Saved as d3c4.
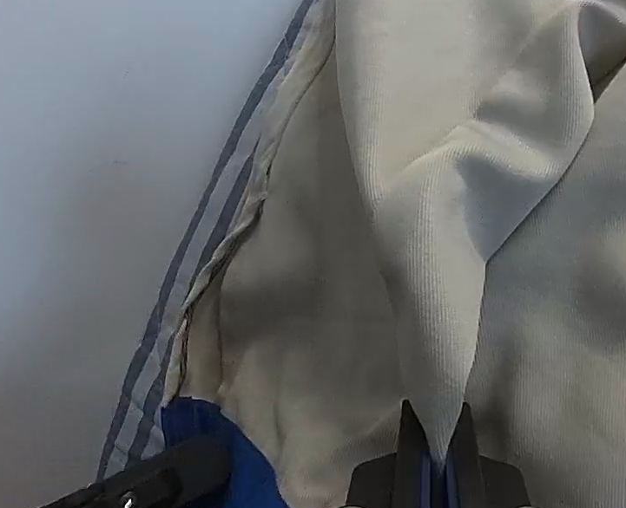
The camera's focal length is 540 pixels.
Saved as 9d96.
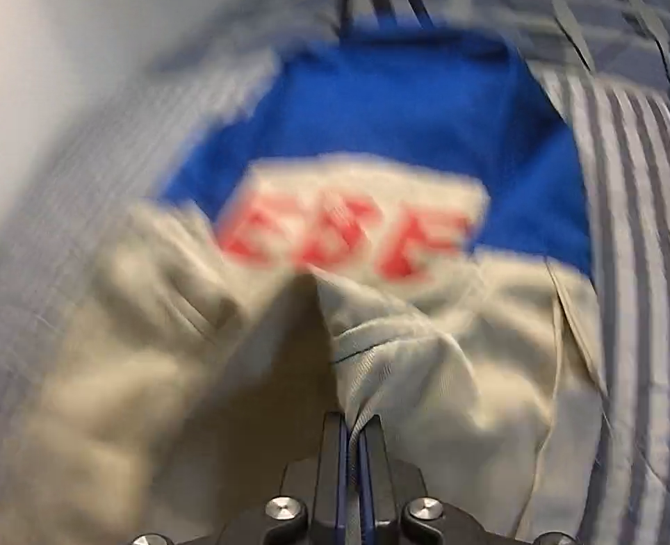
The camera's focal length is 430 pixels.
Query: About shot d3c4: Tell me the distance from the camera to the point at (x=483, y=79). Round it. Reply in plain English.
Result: The point at (x=483, y=79) appears at a camera distance of 13cm.
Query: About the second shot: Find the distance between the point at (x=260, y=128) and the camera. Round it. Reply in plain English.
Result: The camera's distance to the point at (x=260, y=128) comes out to 32cm.
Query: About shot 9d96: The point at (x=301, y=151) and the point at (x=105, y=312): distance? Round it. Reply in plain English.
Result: The estimated distance from the point at (x=105, y=312) to the point at (x=301, y=151) is 17cm.
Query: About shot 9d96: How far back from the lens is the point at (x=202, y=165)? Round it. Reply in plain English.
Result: As far as I can tell, the point at (x=202, y=165) is 30cm from the camera.
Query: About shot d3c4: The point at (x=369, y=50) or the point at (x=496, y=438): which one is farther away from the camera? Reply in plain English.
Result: Seen from the camera, of the point at (x=369, y=50) and the point at (x=496, y=438) the further one is the point at (x=369, y=50).
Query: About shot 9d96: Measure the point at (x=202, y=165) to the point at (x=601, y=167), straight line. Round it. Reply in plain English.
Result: A straight line from the point at (x=202, y=165) to the point at (x=601, y=167) would be 28cm long.
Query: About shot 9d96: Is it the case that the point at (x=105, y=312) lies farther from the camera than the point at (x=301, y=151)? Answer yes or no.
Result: No
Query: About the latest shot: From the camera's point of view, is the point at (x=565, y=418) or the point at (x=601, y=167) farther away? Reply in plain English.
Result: Comparing how far the point at (x=601, y=167) and the point at (x=565, y=418) are from the camera, the farther is the point at (x=601, y=167).
